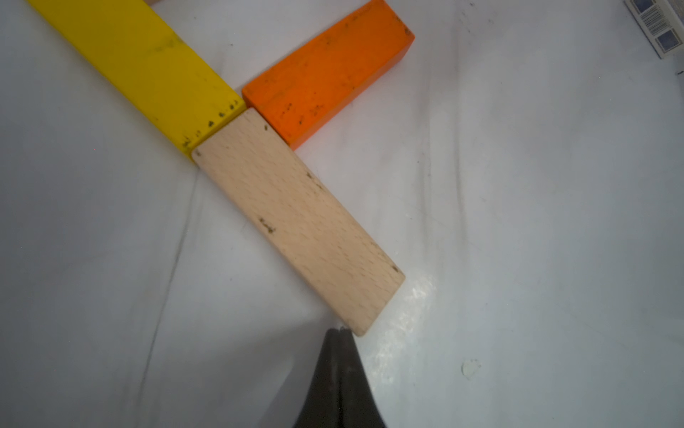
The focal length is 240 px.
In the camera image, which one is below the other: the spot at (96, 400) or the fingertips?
the spot at (96, 400)
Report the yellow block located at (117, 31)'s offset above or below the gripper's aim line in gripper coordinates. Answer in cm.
10.2 up
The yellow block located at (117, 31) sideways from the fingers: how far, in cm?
8.0 left
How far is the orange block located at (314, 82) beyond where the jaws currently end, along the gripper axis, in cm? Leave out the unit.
5.3
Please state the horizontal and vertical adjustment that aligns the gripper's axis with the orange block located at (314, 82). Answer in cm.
1.0 left, 8.7 up
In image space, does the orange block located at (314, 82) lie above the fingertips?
yes
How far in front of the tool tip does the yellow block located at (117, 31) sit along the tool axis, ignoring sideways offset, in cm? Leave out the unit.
4.2
